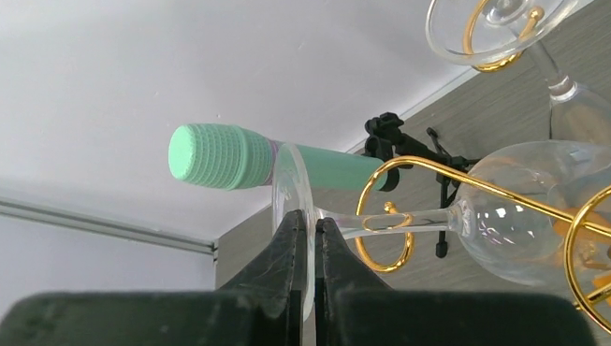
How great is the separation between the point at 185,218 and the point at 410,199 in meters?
0.58

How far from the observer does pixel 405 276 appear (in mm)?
569

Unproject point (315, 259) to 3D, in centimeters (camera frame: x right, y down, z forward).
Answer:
(0.3, 2.2, 10.2)

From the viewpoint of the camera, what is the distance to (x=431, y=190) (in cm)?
57.8

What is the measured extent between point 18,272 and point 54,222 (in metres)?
0.12

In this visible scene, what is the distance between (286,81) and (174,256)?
0.65 meters

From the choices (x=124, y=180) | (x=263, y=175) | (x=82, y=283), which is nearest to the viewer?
(x=263, y=175)

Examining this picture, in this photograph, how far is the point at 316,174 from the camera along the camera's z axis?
327 mm

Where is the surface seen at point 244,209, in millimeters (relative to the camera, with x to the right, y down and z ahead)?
(-141, 87, 949)

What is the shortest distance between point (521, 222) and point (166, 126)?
2.020 ft

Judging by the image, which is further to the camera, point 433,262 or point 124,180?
point 124,180

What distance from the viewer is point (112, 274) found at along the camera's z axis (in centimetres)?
93.8

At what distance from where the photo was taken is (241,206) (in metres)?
0.94

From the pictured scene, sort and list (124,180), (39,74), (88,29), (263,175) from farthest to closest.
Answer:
1. (124,180)
2. (39,74)
3. (88,29)
4. (263,175)

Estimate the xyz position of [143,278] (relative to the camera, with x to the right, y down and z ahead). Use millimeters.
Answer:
(-389, 254, 979)

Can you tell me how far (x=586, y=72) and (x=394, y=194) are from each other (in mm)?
296

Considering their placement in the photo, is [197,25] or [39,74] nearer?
[197,25]

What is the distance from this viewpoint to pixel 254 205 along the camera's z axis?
3.062 feet

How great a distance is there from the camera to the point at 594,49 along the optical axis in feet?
1.50

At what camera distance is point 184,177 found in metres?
0.26

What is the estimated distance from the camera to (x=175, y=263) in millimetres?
1048

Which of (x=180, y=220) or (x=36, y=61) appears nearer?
(x=36, y=61)

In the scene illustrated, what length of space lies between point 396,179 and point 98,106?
1.601ft
